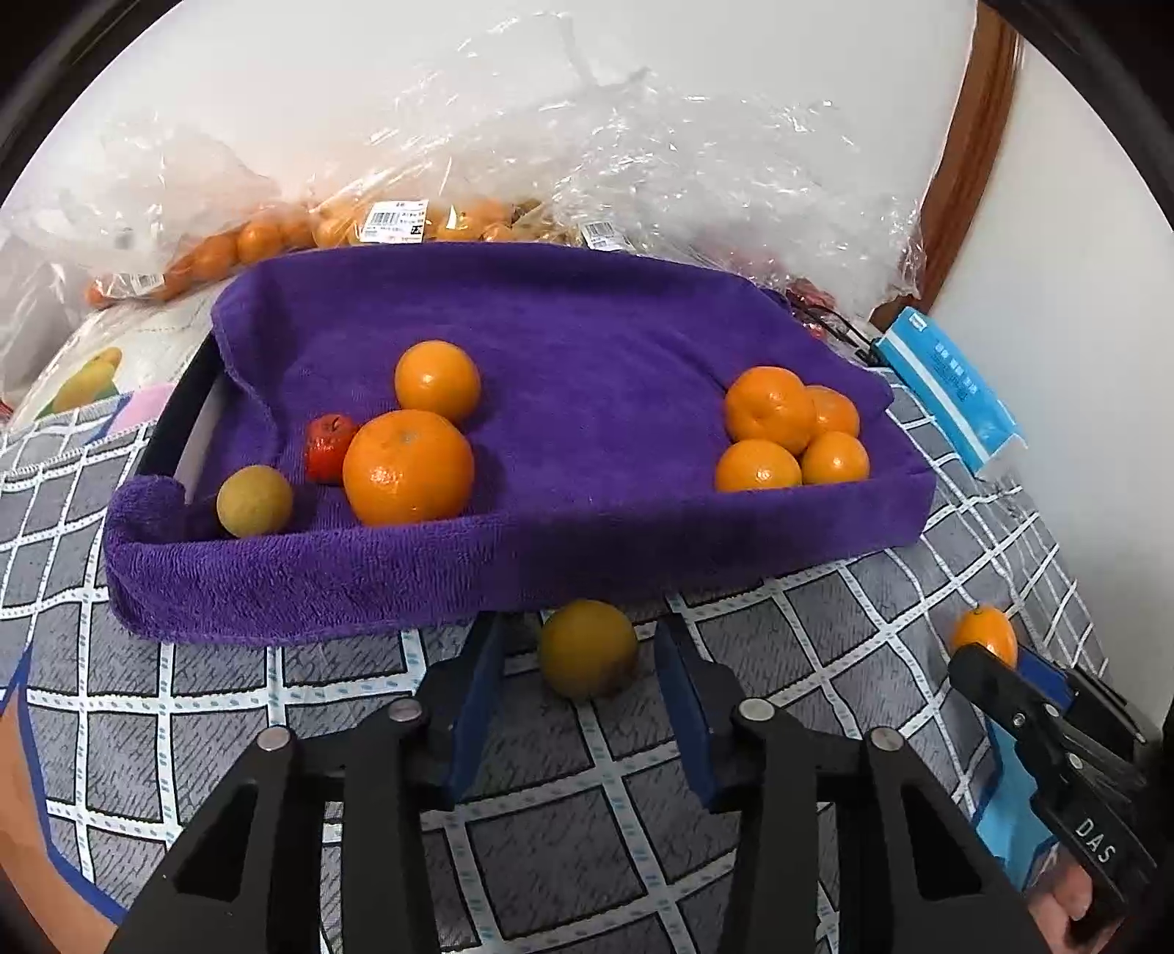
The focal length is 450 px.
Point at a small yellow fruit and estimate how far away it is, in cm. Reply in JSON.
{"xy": [588, 641], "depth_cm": 10.8}
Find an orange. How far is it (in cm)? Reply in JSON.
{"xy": [405, 465], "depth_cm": 11.7}
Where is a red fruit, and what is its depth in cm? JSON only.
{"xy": [328, 435], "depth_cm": 12.9}
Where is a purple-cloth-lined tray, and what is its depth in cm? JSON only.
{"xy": [609, 362], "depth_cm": 22.1}
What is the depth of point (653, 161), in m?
0.263
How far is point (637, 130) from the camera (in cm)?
25.6
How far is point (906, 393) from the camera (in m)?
0.290
